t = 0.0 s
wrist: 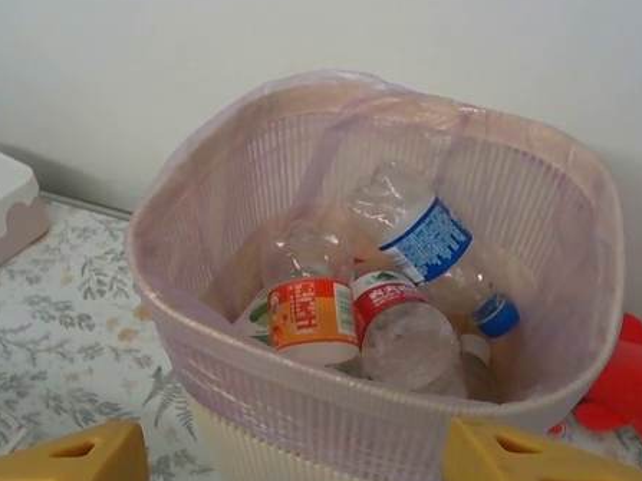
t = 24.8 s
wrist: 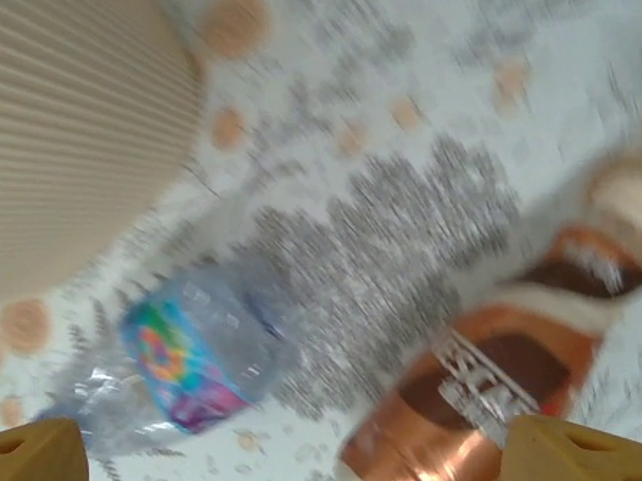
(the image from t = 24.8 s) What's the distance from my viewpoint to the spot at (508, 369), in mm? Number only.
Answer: 200
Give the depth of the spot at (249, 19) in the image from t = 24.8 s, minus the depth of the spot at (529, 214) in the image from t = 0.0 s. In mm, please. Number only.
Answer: -115
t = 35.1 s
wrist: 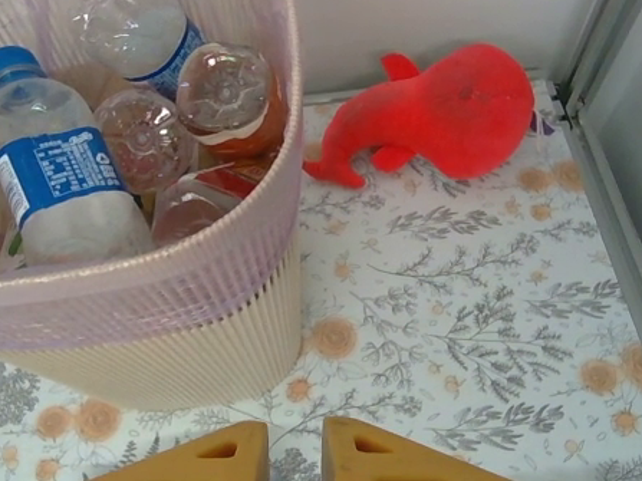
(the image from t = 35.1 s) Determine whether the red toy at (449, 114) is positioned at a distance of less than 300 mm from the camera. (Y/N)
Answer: N
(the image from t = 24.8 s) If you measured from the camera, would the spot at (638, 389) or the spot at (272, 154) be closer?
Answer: spot at (638, 389)
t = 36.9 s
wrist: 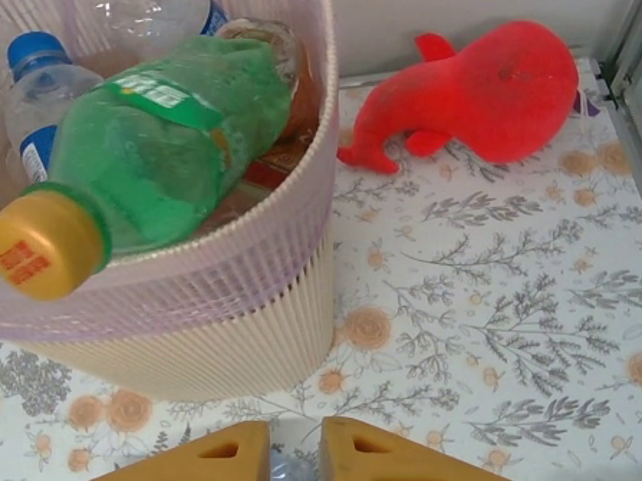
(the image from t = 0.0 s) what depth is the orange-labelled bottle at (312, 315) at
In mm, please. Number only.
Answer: 351
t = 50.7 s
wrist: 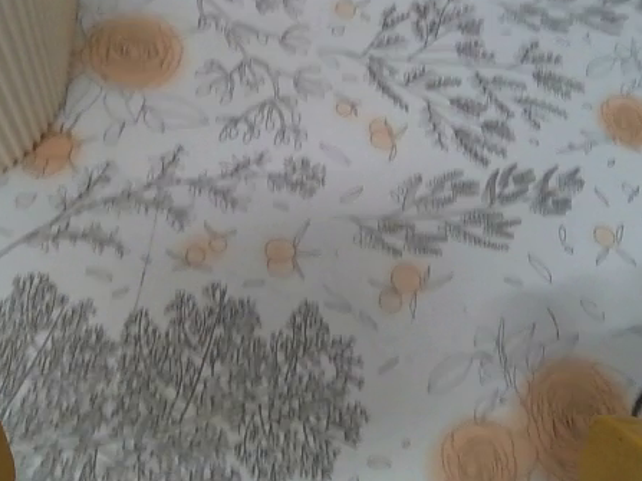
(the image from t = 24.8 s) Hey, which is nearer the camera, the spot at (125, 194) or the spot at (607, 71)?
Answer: spot at (607, 71)
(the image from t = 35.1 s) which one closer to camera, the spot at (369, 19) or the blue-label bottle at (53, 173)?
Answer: blue-label bottle at (53, 173)
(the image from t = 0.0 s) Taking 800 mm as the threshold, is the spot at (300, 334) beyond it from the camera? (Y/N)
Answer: N
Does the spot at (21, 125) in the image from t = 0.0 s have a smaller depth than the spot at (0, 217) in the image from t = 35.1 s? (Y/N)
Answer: N
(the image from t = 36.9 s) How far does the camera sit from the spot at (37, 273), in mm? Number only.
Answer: 151
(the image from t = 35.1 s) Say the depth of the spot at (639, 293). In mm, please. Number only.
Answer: 512
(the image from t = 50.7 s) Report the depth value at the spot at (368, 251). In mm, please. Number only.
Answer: 213
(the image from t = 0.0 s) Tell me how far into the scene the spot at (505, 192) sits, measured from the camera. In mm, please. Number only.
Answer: 412
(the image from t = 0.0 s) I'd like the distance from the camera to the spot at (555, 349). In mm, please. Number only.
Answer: 332
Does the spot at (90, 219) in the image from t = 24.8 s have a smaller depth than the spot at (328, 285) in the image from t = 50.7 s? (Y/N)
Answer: N
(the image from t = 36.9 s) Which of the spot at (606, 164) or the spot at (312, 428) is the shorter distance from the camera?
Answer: spot at (312, 428)
